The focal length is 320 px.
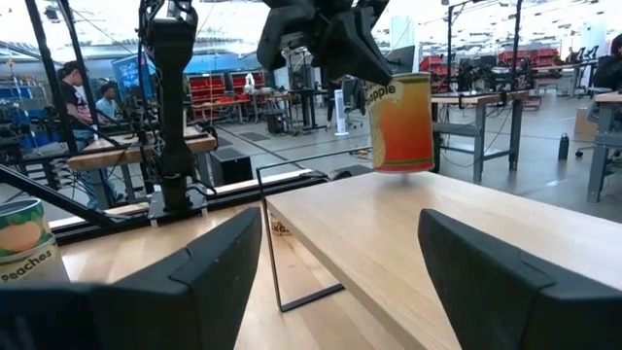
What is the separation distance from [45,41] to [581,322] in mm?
2673

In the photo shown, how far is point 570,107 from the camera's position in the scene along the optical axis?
5112 millimetres

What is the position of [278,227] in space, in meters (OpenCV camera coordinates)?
(-0.060, 0.098, 0.591)

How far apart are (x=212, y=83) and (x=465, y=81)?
3905mm

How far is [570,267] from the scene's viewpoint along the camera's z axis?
174mm

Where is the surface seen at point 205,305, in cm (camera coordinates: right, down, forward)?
(-2.2, 2.7, 6.5)

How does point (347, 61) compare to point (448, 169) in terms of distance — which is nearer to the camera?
point (347, 61)

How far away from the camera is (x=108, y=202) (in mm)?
1949

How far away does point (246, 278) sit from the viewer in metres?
0.093

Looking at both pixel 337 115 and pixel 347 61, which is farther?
pixel 337 115

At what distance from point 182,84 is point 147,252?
1.060 feet

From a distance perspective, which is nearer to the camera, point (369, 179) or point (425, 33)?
point (369, 179)

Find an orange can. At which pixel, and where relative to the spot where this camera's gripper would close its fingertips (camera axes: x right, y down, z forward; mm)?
(399, 122), offset (82, -74, 215)

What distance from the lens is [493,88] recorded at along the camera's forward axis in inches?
153.38

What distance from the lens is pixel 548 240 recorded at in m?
0.203

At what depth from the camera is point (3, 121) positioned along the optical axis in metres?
1.671

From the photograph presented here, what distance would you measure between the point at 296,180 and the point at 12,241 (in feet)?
1.948

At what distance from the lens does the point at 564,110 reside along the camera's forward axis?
513.4 centimetres
